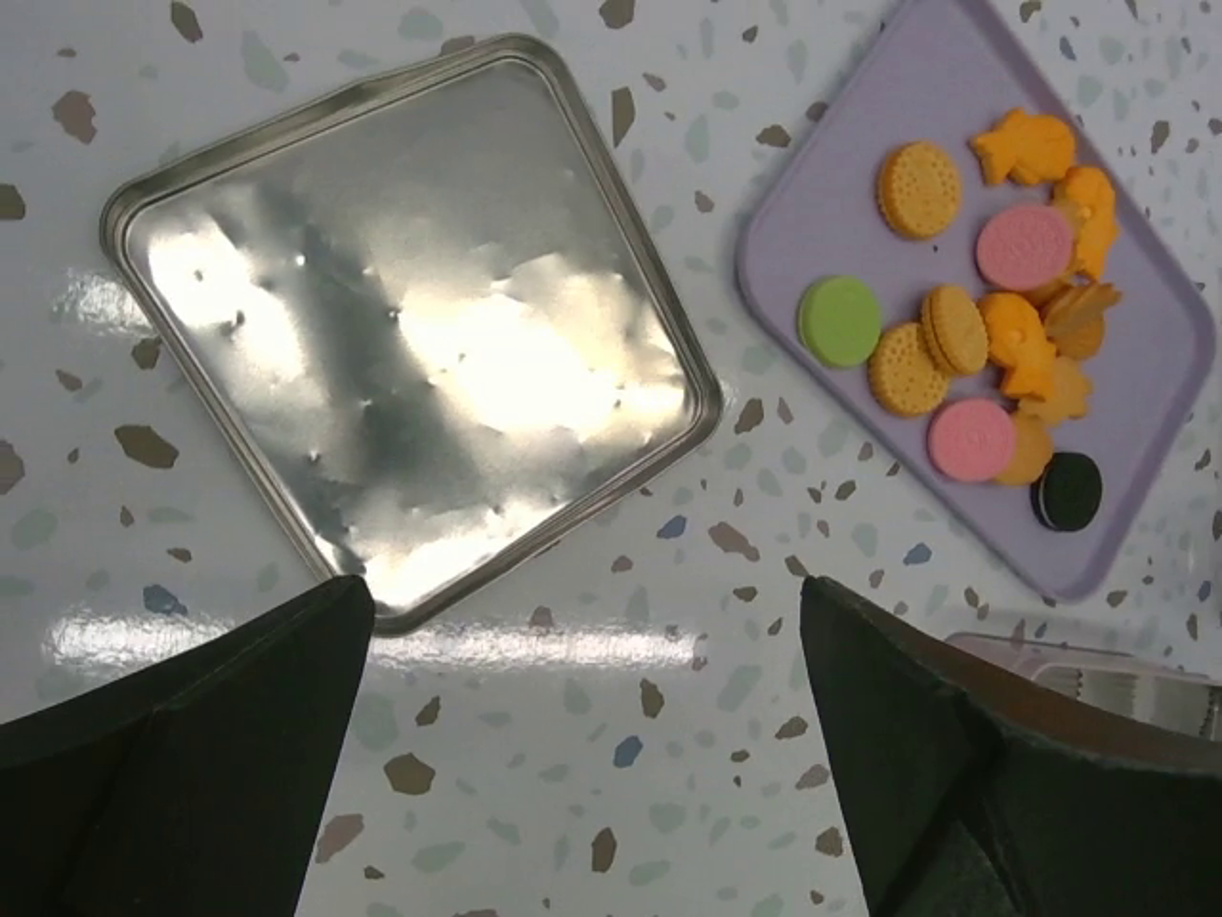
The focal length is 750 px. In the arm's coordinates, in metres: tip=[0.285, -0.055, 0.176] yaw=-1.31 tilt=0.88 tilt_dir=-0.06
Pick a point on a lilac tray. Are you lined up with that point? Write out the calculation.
Lilac tray: pixel (948, 67)
Where the gripper would land if it went straight down: (451, 515)
Offset right in the picture ~ 0.258 m
Offset up in the picture ~ 0.228 m
Picture right, in the arm's axes = (cos(yaw), sin(yaw)) = (cos(-1.31), sin(-1.31)) = (0.258, -0.966)
Picture up, in the arm's axes = (-sin(yaw), cos(yaw)) = (0.966, 0.258)
Move = offset right * picture right + offset up * picture up = 0.258 * (0.258, -0.966) + 0.228 * (0.966, 0.258) = (0.287, -0.190) m
New position = tip + move = (0.285, -0.055) + (0.287, -0.190) = (0.572, -0.245) m
Distance to move = sqrt(0.287**2 + (-0.190)**2) = 0.344 m
Lined up (within 0.02 m)? 0.344 >= 0.02, so no
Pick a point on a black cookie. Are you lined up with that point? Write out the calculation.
Black cookie: pixel (1066, 495)
Where the gripper would land if it went straight down: (451, 515)
Offset right in the picture ~ 0.343 m
Offset up in the picture ~ 0.001 m
Picture right, in the arm's axes = (cos(yaw), sin(yaw)) = (cos(-1.31), sin(-1.31)) = (0.258, -0.966)
Picture up, in the arm's axes = (-sin(yaw), cos(yaw)) = (0.966, 0.258)
Move = offset right * picture right + offset up * picture up = 0.343 * (0.258, -0.966) + 0.001 * (0.966, 0.258) = (0.089, -0.331) m
New position = tip + move = (0.285, -0.055) + (0.089, -0.331) = (0.374, -0.386) m
Distance to move = sqrt(0.089**2 + (-0.331)**2) = 0.343 m
Lined up (within 0.02 m)? 0.343 >= 0.02, so no
